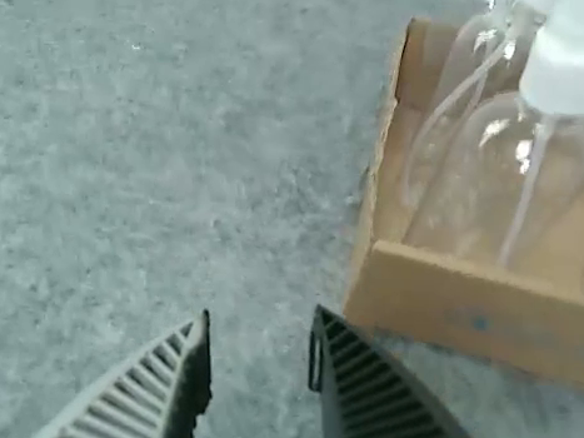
* **farther target (the spot at pixel (50, 398), the spot at pixel (54, 48)):** The spot at pixel (54, 48)
* **depth reading for the spot at pixel (28, 280):** 22 centimeters
* **depth gap the spot at pixel (219, 93) vs the spot at pixel (503, 162):** 14 centimeters
* **the spot at pixel (474, 389) depth value:** 21 centimeters
* **measured depth of the spot at pixel (256, 348):** 21 centimeters
